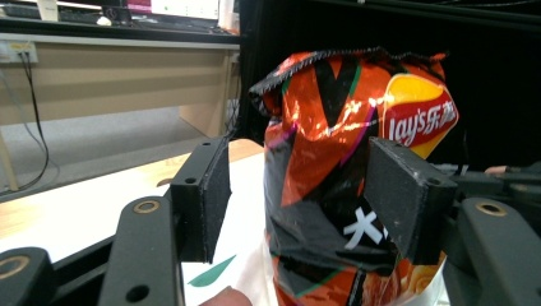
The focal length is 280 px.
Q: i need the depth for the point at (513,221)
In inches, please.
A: 2.4 inches
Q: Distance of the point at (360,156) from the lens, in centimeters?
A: 12.6 centimeters
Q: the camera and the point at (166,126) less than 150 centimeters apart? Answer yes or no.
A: No
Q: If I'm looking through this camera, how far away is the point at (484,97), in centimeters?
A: 95.5 centimeters
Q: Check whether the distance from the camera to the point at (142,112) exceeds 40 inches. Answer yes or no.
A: Yes
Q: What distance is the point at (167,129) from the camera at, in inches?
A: 83.7 inches
